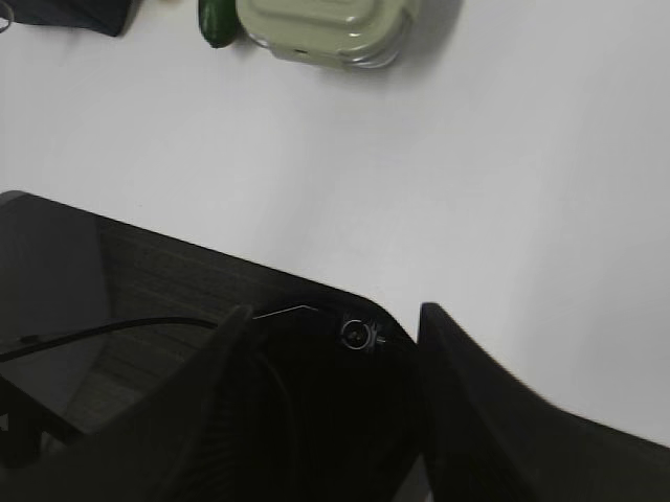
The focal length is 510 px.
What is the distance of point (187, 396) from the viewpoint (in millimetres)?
82

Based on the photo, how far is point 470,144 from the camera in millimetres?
299

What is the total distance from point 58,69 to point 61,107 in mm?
31

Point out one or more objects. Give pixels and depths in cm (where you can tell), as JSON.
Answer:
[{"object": "cable", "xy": [96, 332]}, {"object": "lunch box", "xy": [326, 25], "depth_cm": 27.0}]

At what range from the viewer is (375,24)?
0.865 feet

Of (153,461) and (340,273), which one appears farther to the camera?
(340,273)

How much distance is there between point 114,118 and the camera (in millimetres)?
388

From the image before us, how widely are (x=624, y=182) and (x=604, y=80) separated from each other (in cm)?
5.6

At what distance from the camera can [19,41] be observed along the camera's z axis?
427mm

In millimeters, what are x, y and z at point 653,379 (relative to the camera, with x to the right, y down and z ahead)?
(159, 74, 260)

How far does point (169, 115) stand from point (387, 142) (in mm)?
165

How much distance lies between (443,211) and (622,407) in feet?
0.447

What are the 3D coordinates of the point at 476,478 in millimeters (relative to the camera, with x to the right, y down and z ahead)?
(20, 36, 75)

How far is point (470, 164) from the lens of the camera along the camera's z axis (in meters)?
0.298

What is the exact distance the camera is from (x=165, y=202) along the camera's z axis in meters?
0.368

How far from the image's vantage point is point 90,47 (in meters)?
0.400

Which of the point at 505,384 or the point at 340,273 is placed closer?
the point at 505,384
